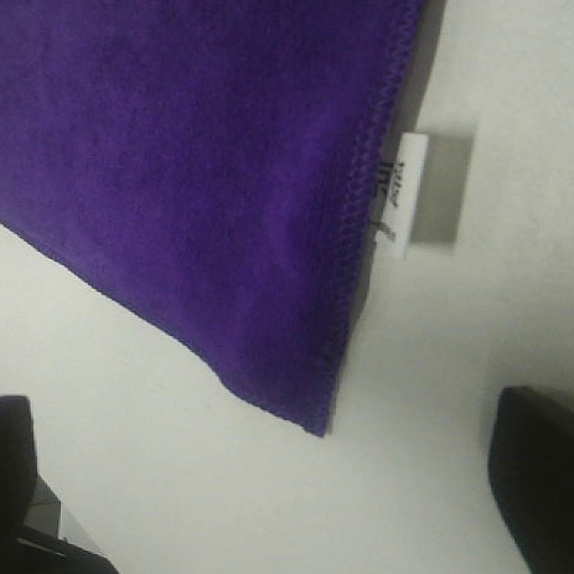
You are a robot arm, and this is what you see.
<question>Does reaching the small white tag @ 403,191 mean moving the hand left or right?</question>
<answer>Right.</answer>
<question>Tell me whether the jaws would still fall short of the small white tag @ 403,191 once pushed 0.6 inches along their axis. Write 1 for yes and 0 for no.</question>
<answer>1</answer>
